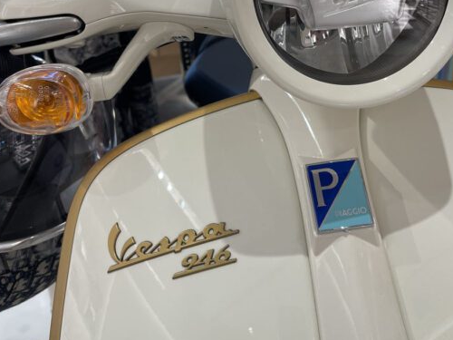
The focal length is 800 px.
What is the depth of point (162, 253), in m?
0.683
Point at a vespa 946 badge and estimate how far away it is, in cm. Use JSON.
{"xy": [173, 247], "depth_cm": 68.5}
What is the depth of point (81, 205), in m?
0.698
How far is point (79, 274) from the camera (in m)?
0.677
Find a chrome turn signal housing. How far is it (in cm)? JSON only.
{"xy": [43, 100], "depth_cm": 66.1}
